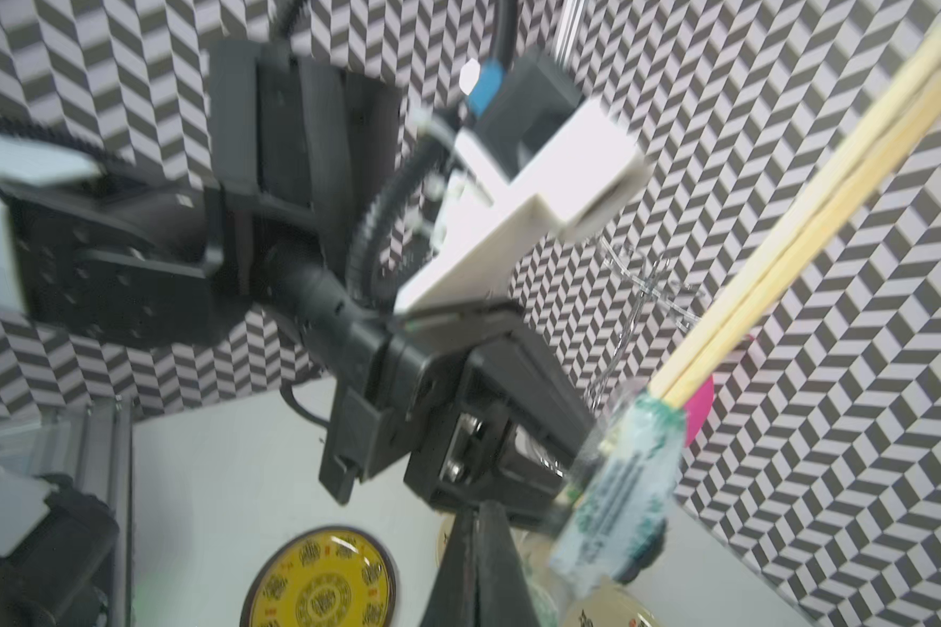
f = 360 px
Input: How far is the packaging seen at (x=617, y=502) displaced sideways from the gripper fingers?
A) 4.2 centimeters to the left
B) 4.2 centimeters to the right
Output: B)
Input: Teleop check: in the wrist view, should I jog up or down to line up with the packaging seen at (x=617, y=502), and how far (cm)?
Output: 0.5 centimeters up
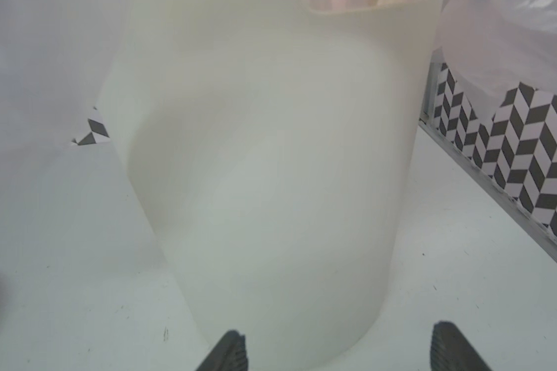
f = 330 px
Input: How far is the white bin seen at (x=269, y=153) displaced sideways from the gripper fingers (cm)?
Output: 2.0 centimeters to the left
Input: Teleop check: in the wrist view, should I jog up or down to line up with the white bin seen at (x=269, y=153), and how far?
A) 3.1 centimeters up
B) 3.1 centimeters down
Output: A)
